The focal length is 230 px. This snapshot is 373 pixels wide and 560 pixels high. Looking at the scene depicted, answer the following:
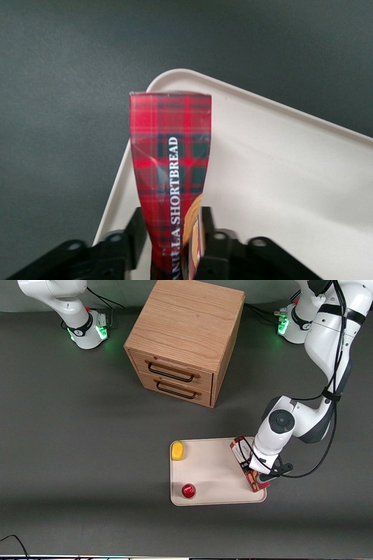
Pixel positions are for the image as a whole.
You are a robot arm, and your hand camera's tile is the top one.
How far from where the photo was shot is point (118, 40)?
209 millimetres

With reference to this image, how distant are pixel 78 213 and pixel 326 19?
0.312 m

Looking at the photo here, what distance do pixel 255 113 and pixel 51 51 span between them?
19.8 centimetres

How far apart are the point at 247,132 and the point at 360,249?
0.168m

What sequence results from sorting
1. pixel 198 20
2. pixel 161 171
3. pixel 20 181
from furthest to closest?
pixel 198 20 → pixel 20 181 → pixel 161 171

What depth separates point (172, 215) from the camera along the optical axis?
11.4cm

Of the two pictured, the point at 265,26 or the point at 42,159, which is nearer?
the point at 42,159

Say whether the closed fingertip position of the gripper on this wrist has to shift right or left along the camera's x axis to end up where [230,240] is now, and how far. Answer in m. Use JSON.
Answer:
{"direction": "right", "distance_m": 0.033}

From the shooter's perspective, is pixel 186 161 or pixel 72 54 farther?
pixel 72 54

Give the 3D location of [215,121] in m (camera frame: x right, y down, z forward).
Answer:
(0.026, -0.020, 0.215)

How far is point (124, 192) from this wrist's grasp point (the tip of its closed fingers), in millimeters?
62

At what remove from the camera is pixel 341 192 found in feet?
0.749

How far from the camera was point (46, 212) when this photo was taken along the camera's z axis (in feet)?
0.646

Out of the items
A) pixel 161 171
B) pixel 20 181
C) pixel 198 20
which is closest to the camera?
pixel 161 171

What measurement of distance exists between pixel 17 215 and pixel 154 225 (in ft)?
0.502

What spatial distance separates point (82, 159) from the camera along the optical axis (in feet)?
0.663

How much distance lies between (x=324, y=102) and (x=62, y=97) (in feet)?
0.838

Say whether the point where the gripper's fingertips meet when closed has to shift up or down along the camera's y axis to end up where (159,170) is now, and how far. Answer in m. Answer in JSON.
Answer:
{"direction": "up", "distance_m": 0.039}

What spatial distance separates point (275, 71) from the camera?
22.7cm

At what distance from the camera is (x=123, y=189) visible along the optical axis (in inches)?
8.06

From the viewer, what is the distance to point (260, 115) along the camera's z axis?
0.221 meters

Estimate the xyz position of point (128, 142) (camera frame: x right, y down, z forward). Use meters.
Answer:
(-0.054, 0.000, 0.207)

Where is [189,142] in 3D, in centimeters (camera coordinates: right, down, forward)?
(0.1, 0.0, 11.1)

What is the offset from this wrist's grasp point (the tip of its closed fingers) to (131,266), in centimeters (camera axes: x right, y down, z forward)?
(-1.8, 1.4, -4.4)

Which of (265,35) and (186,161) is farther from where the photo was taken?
(265,35)

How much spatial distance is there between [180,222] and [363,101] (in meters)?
0.241

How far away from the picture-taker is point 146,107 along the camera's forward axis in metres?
0.109
